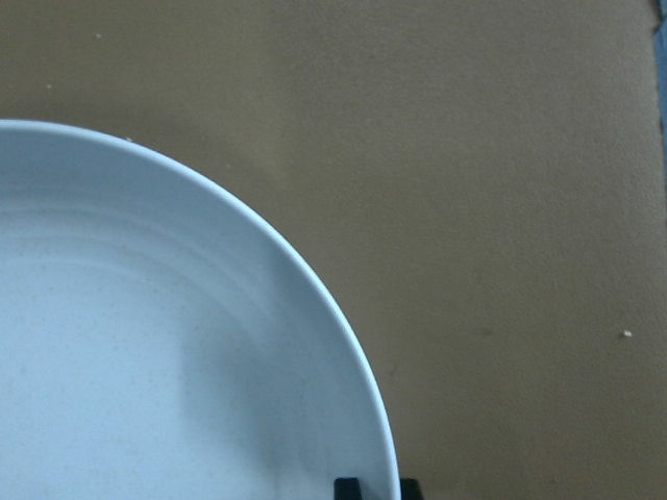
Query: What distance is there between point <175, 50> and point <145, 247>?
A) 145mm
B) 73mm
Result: B) 73mm
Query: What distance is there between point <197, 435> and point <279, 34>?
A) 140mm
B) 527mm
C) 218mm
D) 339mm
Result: A) 140mm
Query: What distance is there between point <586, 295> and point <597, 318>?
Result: 8mm.
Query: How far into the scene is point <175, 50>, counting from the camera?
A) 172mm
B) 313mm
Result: A) 172mm
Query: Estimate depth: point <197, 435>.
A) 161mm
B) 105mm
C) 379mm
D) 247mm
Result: A) 161mm
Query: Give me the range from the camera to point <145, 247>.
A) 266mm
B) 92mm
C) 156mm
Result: C) 156mm
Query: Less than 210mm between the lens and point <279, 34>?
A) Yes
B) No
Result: A) Yes
